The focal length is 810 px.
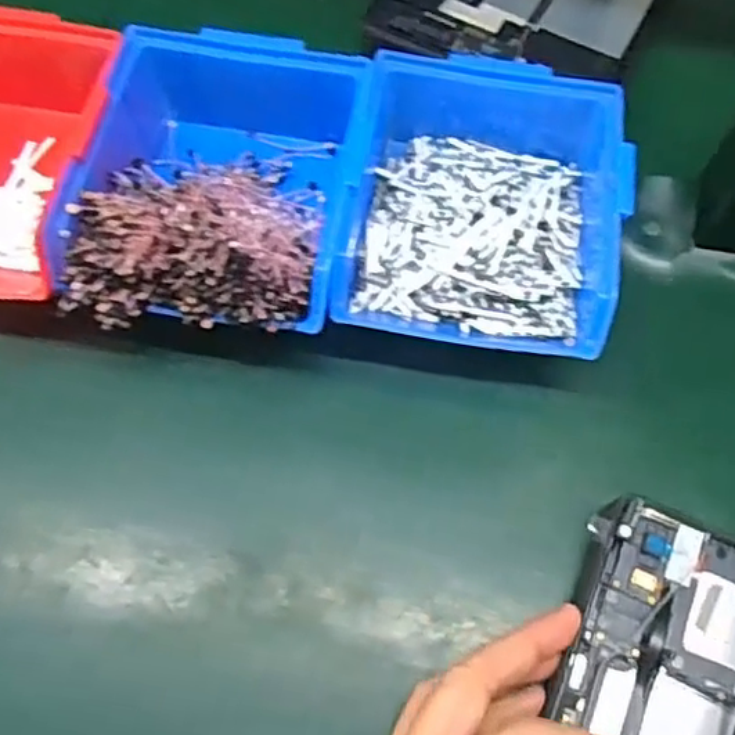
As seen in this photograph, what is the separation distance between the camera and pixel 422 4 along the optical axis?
1.511 ft

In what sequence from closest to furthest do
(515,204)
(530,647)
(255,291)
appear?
1. (530,647)
2. (255,291)
3. (515,204)

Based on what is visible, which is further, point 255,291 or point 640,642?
point 255,291

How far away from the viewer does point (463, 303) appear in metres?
0.383

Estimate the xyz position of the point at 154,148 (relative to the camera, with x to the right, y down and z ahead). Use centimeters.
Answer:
(-11.1, -11.5, 42.6)

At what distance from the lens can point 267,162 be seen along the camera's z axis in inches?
16.69

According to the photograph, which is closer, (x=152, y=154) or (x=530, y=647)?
(x=530, y=647)

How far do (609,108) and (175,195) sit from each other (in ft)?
0.686

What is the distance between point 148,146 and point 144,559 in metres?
0.207

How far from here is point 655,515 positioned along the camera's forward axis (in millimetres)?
334

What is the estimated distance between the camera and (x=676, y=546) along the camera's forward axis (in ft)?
1.082

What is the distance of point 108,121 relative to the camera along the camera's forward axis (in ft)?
1.221

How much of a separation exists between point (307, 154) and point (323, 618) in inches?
9.31

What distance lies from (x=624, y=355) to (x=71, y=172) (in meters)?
0.273

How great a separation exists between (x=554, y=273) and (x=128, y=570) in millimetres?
231

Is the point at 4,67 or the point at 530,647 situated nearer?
the point at 530,647

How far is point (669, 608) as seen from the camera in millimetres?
320

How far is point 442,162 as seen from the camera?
41.4cm

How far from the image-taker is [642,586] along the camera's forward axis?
32.5 centimetres

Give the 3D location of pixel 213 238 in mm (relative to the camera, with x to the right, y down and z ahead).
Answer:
(-68, -58, 362)

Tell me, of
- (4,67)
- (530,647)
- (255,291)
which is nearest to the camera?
(530,647)

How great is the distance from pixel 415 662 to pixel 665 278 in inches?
8.74

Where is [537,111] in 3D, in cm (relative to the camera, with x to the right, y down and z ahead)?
(9.1, -13.6, 41.8)
